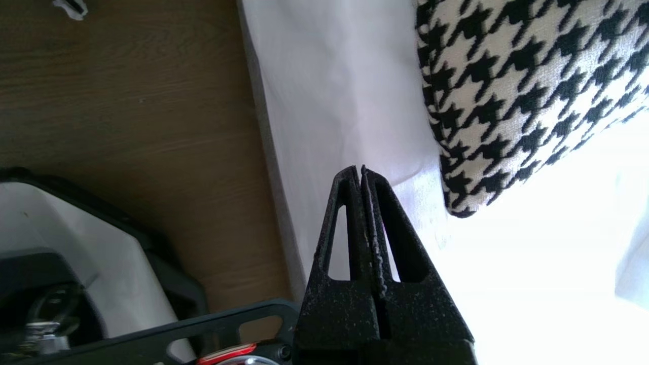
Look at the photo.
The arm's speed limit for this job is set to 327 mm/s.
Input: farther from camera: the point at (582, 42) or the point at (186, 155)?
Output: It would be the point at (186, 155).
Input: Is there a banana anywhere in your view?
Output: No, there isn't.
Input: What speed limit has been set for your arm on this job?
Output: The arm's speed limit is 327 mm/s.
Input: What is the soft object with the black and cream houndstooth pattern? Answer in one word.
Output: Pillow
Input: how far apart the bed at (345, 92) and the pillow at (507, 75)
Use cm. Round it.
Output: It comes to 11 cm.
Input: Say which is more distant from the camera: the pillow at (507, 75) or the bed at (345, 92).
Output: The bed.
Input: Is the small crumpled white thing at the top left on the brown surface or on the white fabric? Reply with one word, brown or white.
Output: Brown
